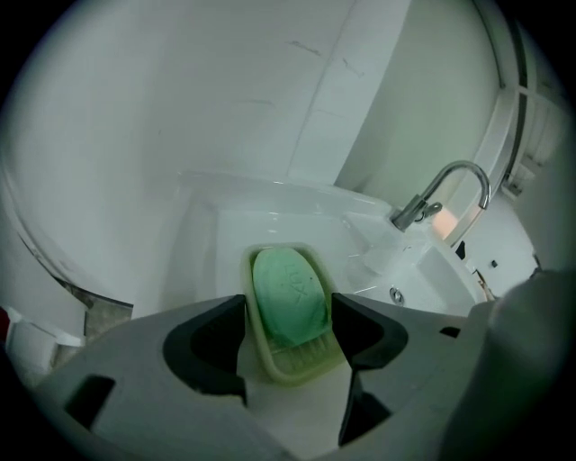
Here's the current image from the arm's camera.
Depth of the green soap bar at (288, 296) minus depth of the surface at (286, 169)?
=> -4.5 inches
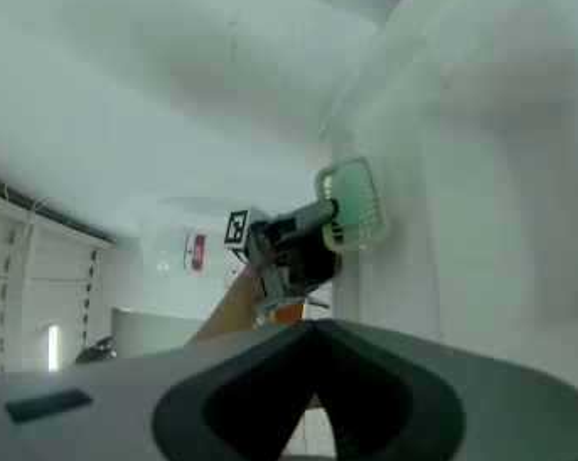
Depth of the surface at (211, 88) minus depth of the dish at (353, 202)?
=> 4.4 inches
